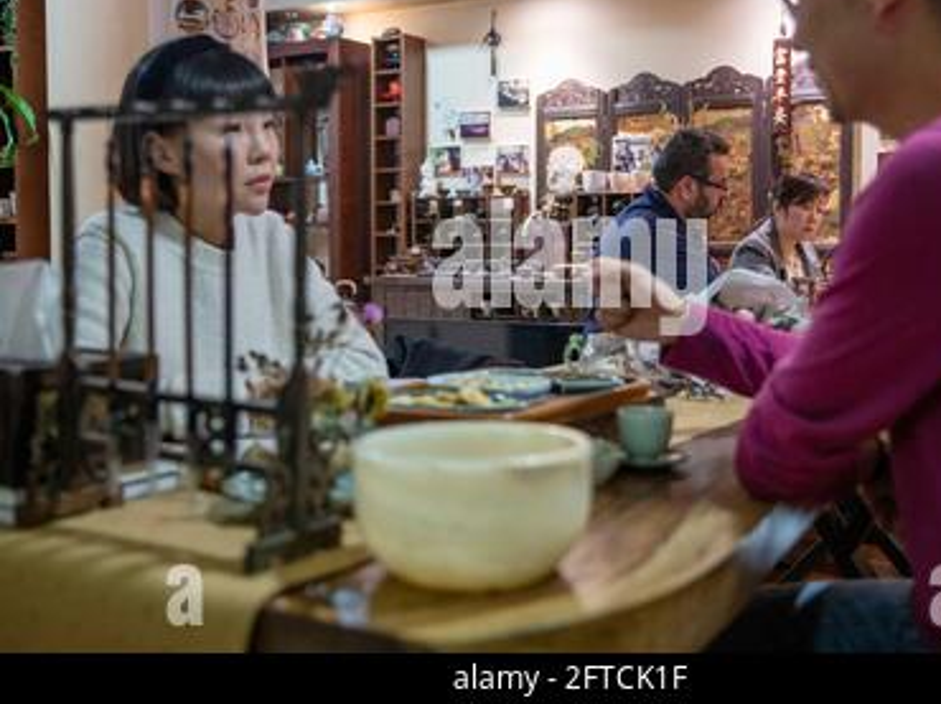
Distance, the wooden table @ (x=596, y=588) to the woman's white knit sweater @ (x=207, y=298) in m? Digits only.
1.04
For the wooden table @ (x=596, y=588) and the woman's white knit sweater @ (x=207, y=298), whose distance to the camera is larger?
woman's white knit sweater
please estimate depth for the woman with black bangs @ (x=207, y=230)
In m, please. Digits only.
2.30
